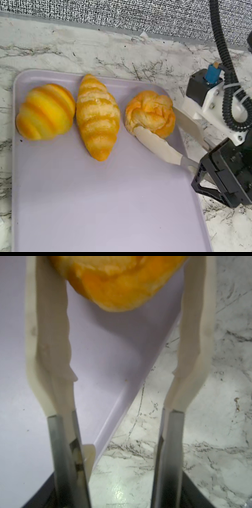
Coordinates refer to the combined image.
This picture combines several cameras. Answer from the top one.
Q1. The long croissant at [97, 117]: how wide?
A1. 65 mm

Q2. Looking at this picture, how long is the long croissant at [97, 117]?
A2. 116 mm

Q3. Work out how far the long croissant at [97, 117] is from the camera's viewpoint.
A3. 330 mm

